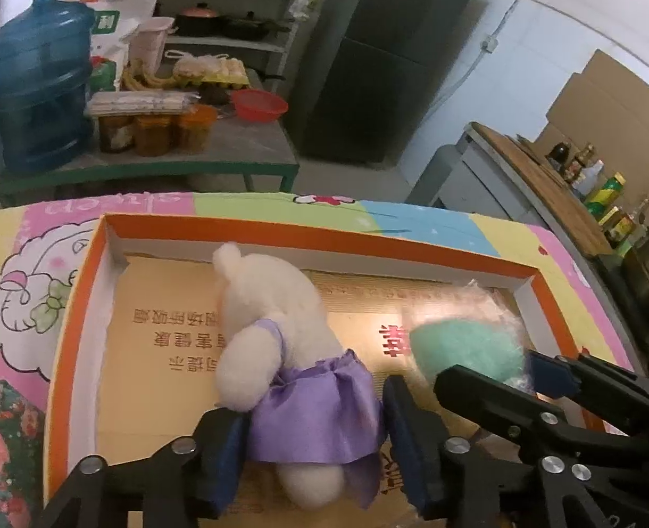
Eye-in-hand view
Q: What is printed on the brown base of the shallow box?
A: Chinese characters
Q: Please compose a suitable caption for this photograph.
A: A robotic gripper reaches for a plush toy above an open box in a home kitchen.
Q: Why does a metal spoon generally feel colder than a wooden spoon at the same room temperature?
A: Metal conducts heat away from the hand more quickly than wood does.
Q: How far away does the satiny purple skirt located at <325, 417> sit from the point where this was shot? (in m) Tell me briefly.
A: It's 0.092 m away.
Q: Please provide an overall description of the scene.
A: A pale plush animal in purple clothing is positioned between black gripper jaws above a shallow, orange-rimmed box on a colorful tablecloth. A mint-green item in clear plastic lies near another gripper on the right. Behind the table are a large blue water bottle, food containers and a counter holding several bottles.
